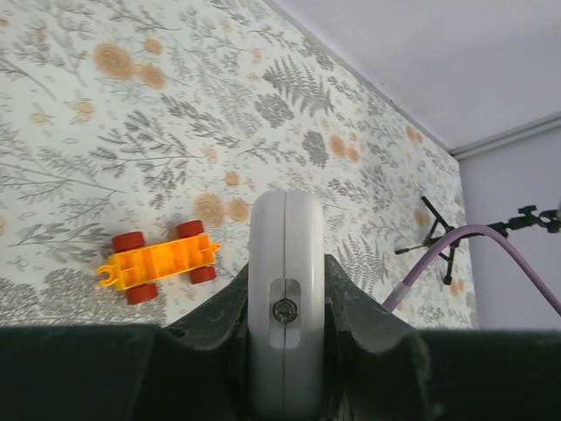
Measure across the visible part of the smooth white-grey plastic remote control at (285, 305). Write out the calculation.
Actual size ~ 1.7 cm
Opposite edges: (248, 305), (324, 305)
Size in pixels = 324 - 248 = 76 px
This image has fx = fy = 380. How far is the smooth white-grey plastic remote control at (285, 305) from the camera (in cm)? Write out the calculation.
Distance = focal length * actual size / size in pixels = 380 * 1.7 / 76 = 8.5 cm
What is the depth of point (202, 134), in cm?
44.4
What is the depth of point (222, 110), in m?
0.474
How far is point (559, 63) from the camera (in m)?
0.729
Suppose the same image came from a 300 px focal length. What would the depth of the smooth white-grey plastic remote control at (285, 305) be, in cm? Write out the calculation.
Distance = focal length * actual size / size in pixels = 300 * 1.7 / 76 = 6.7 cm
